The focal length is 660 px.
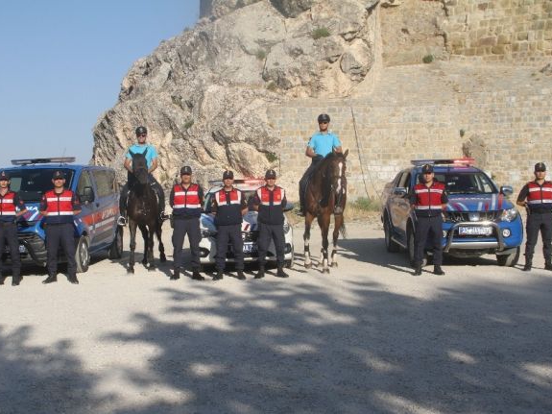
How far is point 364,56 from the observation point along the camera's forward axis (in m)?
32.0

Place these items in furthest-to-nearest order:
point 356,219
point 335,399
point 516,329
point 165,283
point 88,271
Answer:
point 356,219, point 88,271, point 165,283, point 516,329, point 335,399

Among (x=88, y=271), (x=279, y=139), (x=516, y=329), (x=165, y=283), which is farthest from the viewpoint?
(x=279, y=139)

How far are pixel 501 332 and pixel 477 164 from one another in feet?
79.5

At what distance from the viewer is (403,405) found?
4.76m

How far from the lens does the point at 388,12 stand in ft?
120

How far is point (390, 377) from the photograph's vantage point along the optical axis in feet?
17.8

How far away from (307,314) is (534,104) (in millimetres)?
25110

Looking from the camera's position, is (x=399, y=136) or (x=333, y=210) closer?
(x=333, y=210)

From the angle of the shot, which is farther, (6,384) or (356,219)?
(356,219)

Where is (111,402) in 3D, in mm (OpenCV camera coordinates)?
(-1217, 1453, 4864)

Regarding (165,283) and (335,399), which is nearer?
(335,399)

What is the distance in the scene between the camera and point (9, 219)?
10712mm

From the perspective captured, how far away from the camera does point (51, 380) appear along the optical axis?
17.8 feet

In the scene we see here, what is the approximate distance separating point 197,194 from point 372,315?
14.4 ft

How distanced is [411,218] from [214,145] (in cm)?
1741

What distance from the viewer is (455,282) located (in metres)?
10.3

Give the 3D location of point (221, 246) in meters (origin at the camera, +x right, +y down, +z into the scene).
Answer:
(-0.91, 0.65, 10.97)

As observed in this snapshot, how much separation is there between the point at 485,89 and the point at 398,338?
88.2 ft

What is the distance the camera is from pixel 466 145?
30404 millimetres

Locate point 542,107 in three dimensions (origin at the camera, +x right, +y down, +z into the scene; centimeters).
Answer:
(1173, -439, 2956)

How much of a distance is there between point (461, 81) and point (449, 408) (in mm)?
29933

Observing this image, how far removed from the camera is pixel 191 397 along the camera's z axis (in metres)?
4.97
